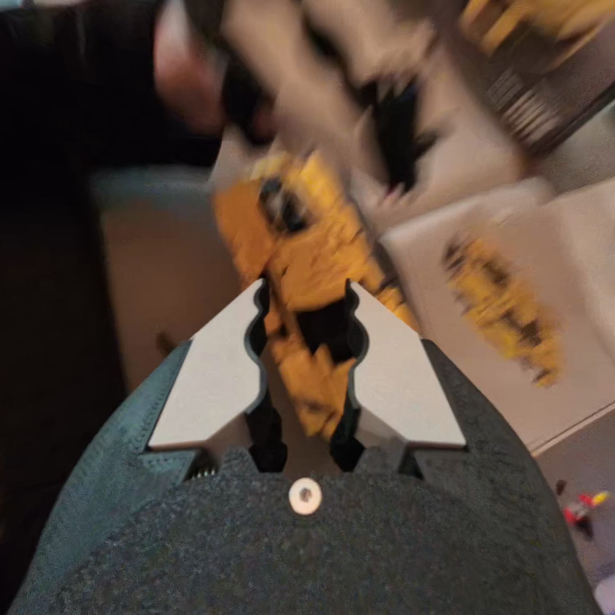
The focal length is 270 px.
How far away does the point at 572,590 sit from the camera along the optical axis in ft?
0.13

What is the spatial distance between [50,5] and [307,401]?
1.106ft

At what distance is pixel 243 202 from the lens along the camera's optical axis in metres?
0.25

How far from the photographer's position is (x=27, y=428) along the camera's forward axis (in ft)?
0.72

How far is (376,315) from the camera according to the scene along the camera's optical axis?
105 mm

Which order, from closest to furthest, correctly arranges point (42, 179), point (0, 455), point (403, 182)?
point (403, 182) < point (0, 455) < point (42, 179)

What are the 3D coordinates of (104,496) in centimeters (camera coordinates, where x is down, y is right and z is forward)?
(3.7, -4.0, 5.3)

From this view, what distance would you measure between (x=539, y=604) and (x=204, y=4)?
20.2cm

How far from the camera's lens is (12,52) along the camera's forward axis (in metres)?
0.20

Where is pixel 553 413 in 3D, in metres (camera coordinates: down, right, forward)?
(0.108, 0.250, 0.270)

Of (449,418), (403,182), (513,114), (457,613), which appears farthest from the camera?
(513,114)

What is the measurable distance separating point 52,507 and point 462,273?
1.371 feet

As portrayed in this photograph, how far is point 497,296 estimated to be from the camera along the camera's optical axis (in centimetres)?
28.9

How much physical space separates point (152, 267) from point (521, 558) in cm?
32.1

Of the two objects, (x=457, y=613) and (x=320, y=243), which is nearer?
(x=457, y=613)

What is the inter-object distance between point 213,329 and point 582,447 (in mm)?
374

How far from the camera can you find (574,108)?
288 millimetres

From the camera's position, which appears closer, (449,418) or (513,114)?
(449,418)

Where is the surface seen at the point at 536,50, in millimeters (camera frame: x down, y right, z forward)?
(-280, 251, 295)

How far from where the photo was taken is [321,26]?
13.2cm

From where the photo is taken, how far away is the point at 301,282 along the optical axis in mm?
218

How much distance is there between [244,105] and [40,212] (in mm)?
258
